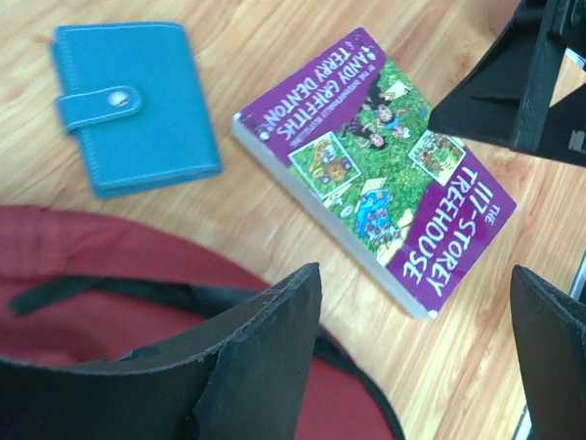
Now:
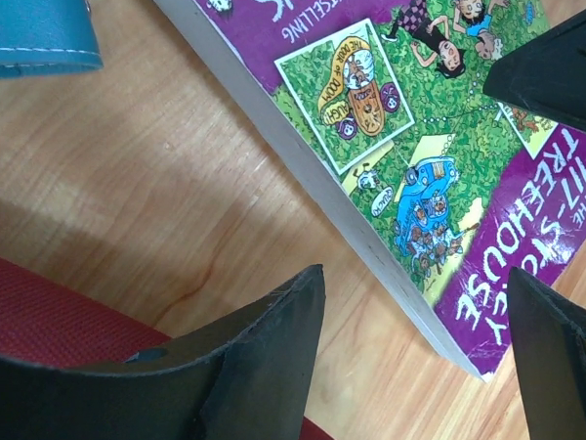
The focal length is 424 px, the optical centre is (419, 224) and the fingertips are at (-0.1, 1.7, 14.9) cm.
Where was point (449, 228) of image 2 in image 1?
[391, 225]
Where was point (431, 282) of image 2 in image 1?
[382, 253]
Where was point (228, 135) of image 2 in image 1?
[275, 194]
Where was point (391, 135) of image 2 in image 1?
[349, 180]
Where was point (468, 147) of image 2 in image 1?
[396, 182]
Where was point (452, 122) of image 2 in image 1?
[384, 171]
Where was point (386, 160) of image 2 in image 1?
[347, 192]
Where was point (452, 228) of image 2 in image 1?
[393, 225]
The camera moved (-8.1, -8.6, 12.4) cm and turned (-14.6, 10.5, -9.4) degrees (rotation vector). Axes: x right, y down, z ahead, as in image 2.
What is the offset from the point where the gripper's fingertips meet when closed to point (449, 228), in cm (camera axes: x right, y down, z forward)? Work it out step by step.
In image 1: (391, 225)
Lens distortion: small
With the camera's turn undone = (391, 225) rotated by (14.6, -10.5, 9.4) degrees = (318, 101)
Disparity in x = 318 - 449 = -131 px
Pixels from centre = 318 - 419 = -101 px
Depth = (focal length * move right - pixels from centre * move ahead) / disparity = (424 * (-8.1) - (-101) * 12.4) / (-131) = (-3434.4 - (-1252.4)) / (-131) = -2182 / (-131) = 16.7 cm
Right of the camera = (x - centre x) * depth / focal length = (449 - 419) * 16.7 / 424 = 1.2 cm
Down from the camera = (y - centre y) * depth / focal length = (228 - 224) * 16.7 / 424 = 0.2 cm
Offset = (right, down, depth) - fingertips = (1.2, 0.2, 16.7) - (-0.1, 1.7, 14.9) = (1.3, -1.5, 1.8) cm
Between the fingers? no
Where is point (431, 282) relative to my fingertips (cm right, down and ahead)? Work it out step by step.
In image 1: (382, 253)
Lens distortion: small
With the camera's turn undone = (382, 253) rotated by (14.6, -10.5, 9.4) degrees = (305, 130)
Disparity in y = 130 - 282 = -152 px
Pixels from centre = 130 - 224 = -94 px
Depth = (focal length * move down - pixels from centre * move ahead) / disparity = (424 * (-8.6) - (-94) * 12.4) / (-152) = (-3646.4 - (-1165.6)) / (-152) = -2480.8 / (-152) = 16.3 cm
Right of the camera = (x - centre x) * depth / focal length = (431 - 419) * 16.3 / 424 = 0.5 cm
Down from the camera = (y - centre y) * depth / focal length = (282 - 224) * 16.3 / 424 = 2.2 cm
Offset = (right, down, depth) - fingertips = (0.5, 2.2, 16.3) - (-0.1, 1.7, 14.9) = (0.6, 0.5, 1.4) cm
Between the fingers? maybe
